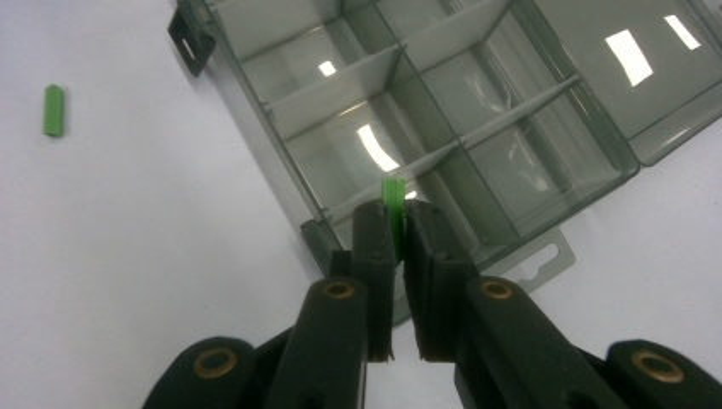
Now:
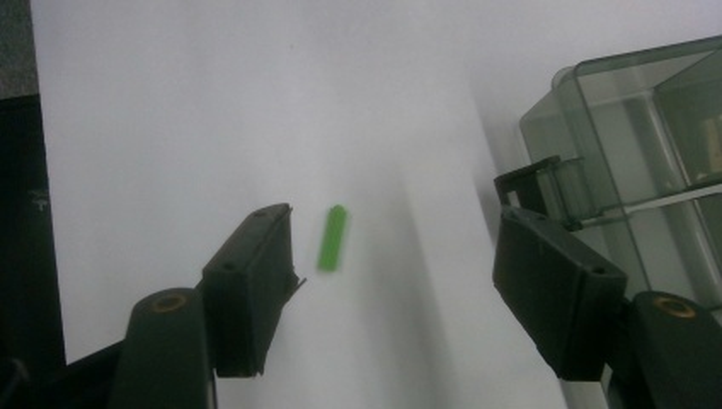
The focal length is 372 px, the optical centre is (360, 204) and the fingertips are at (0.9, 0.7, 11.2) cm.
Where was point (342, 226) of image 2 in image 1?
[63, 102]
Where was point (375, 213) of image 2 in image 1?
[89, 85]
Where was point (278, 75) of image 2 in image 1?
out of view
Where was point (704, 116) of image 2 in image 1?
out of view
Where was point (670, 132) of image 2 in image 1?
out of view
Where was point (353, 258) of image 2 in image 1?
[79, 122]
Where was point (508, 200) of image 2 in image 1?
[185, 48]
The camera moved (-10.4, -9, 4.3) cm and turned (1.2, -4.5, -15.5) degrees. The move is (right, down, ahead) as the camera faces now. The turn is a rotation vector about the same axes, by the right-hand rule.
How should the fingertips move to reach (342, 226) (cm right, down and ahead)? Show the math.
Match in image 1: (63, 102)
Lens distortion: small
Without the rotation = (63, 102) rotated by (-1.2, 4.5, 15.5) degrees = (144, 48)
Shift in x = 144 − 342 = -198 px
Pixels from centre = 144 − 360 = -216 px
Depth = (focal length × move right − pixels from centre × move ahead) ÷ shift = (372 × (-10.4) − (-216) × 4.3) ÷ (-198) = (-3868.8 − (-928.8)) ÷ (-198) = -2940 ÷ (-198) = 14.8 cm
Right of the camera = (x − centre x) × depth ÷ focal length = (342 − 360) × 14.8 ÷ 372 = -0.7 cm
Down from the camera = (y − centre y) × depth ÷ focal length = (226 − 204) × 14.8 ÷ 372 = 0.9 cm
Offset = (right, down, depth) − fingertips = (-0.7, 0.9, 14.8) − (0.9, 0.7, 11.2) = (-1.6, 0.2, 3.6) cm
Between the fingers? no
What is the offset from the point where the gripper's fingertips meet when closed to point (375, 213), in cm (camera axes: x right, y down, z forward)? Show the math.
Match in image 1: (89, 85)
Lens distortion: small
Without the rotation = (89, 85) rotated by (-1.2, 4.5, 15.5) degrees = (170, 39)
Shift in x = 170 − 375 = -205 px
Pixels from centre = 170 − 360 = -190 px
Depth = (focal length × move right − pixels from centre × move ahead) ÷ shift = (372 × (-10.4) − (-190) × 4.3) ÷ (-205) = (-3868.8 − (-817)) ÷ (-205) = -3051.8 ÷ (-205) = 14.9 cm
Right of the camera = (x − centre x) × depth ÷ focal length = (375 − 360) × 14.9 ÷ 372 = 0.6 cm
Down from the camera = (y − centre y) × depth ÷ focal length = (213 − 204) × 14.9 ÷ 372 = 0.4 cm
Offset = (right, down, depth) − fingertips = (0.6, 0.4, 14.9) − (0.9, 0.7, 11.2) = (-0.3, -0.3, 3.7) cm
Between the fingers? no
